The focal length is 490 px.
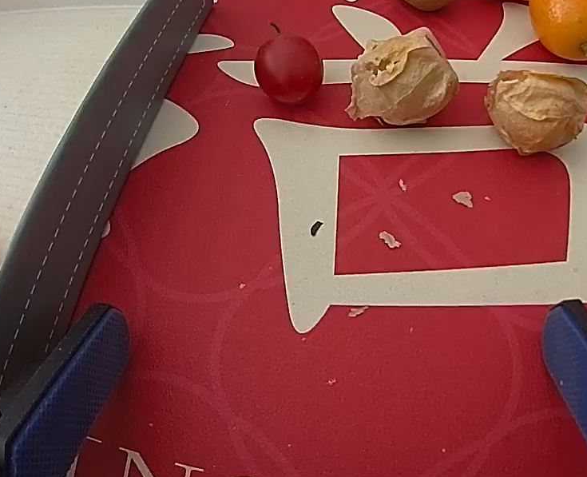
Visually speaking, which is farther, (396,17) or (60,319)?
(396,17)

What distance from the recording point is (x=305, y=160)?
0.477ft

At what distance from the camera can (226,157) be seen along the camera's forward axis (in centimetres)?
14.9

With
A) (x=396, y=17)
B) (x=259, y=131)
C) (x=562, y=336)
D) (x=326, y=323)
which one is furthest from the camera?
(x=396, y=17)

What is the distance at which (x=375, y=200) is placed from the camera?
0.14 metres

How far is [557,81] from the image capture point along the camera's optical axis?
118mm

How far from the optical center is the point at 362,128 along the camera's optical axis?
0.15m

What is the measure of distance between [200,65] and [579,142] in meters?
0.14

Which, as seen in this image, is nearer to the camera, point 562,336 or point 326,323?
point 562,336

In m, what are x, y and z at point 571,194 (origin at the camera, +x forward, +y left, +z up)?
(0.129, -0.082, 0.011)

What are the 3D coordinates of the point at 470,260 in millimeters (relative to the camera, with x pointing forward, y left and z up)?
(124, -47, -7)

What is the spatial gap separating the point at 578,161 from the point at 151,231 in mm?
132

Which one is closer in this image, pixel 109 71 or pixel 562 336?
pixel 562 336

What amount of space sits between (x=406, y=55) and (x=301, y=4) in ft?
0.26

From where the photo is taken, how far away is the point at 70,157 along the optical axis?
11.5 cm

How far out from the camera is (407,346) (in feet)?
0.38

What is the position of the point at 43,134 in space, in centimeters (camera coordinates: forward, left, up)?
(16.0, 9.2, 3.5)

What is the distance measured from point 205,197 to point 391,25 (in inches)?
3.85

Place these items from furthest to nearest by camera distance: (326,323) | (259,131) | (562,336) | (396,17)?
(396,17)
(259,131)
(326,323)
(562,336)

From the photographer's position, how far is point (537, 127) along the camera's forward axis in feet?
0.40

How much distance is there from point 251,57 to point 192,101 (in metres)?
0.03

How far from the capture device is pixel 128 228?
0.14 metres

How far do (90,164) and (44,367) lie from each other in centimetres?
6.0
